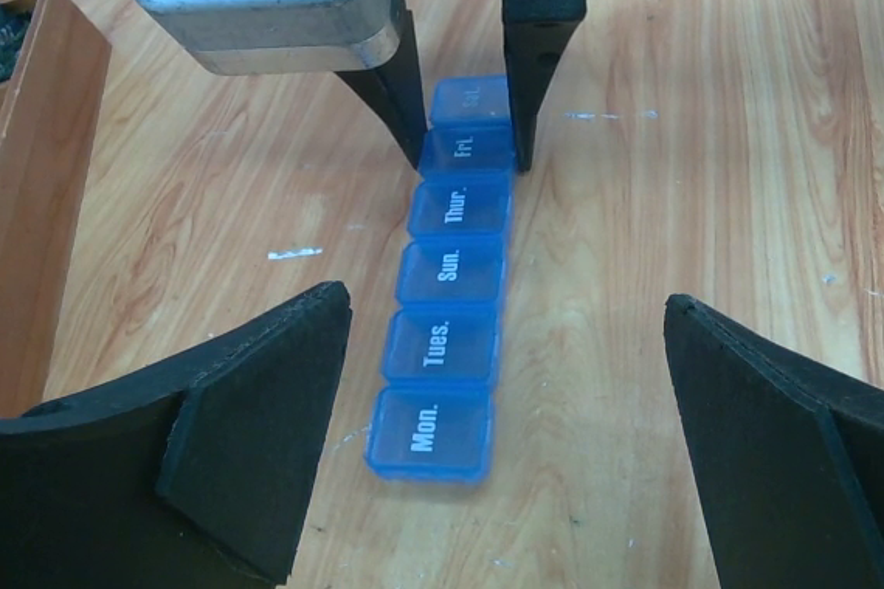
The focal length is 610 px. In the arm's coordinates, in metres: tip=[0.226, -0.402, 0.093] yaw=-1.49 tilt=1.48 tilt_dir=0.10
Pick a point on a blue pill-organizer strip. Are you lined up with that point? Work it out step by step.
Blue pill-organizer strip: at (433, 416)
Where the gripper would land if lowered vertically: (548, 402)
Gap right in the picture ≈ -0.034 m
Gap up in the picture ≈ -0.009 m
Picture right, in the arm's axes = (cos(yaw), sin(yaw)) = (cos(-1.49), sin(-1.49)) = (0.081, -0.997)
Picture up, in the arm's axes = (-sin(yaw), cos(yaw)) = (0.997, 0.081)
Move = gap right · picture right + gap up · picture up = -0.034 · (0.081, -0.997) + (-0.009) · (0.997, 0.081) = (-0.012, 0.033) m
Goal = tip + move = (0.226, -0.402) + (-0.012, 0.033) = (0.214, -0.369) m
Distance to move = √((-0.012)² + 0.033²) = 0.035 m
Lined up (within 0.02 m)? 0.035 ≥ 0.02, so no
